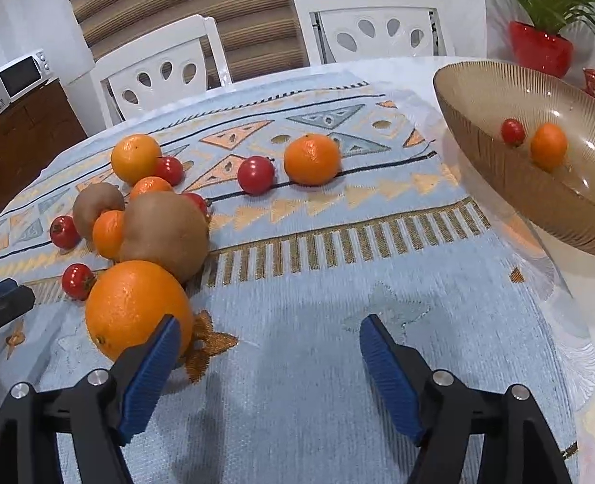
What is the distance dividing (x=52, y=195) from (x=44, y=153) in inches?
52.77

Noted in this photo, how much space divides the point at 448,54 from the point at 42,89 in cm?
194.1

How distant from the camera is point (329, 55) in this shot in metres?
0.56

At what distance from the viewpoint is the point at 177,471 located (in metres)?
0.10

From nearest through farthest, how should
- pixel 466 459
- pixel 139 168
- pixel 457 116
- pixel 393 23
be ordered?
pixel 466 459 < pixel 457 116 < pixel 139 168 < pixel 393 23

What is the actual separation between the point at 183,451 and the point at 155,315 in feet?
0.23

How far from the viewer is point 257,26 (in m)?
1.35

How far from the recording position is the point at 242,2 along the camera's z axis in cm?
123.2

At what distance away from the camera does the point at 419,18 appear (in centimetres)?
50.4

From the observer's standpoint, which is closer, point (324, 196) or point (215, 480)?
point (215, 480)

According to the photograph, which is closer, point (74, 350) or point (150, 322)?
point (150, 322)

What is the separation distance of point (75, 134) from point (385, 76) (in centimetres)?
184.7

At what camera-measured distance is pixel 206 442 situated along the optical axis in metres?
0.11

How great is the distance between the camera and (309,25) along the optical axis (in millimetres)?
519

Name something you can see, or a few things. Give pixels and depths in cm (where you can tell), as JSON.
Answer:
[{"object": "big orange", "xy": [138, 309], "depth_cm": 11.2}, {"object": "tomato", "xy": [513, 131]}, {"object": "mandarin", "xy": [549, 145]}, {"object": "microwave", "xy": [15, 79]}, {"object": "amber glass bowl", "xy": [565, 210]}]

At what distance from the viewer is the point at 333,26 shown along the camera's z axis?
0.53m

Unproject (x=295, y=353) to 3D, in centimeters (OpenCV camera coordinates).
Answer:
(0.0, 5.4, 13.7)

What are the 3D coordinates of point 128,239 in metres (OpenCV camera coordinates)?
(-0.100, -0.002, 0.155)
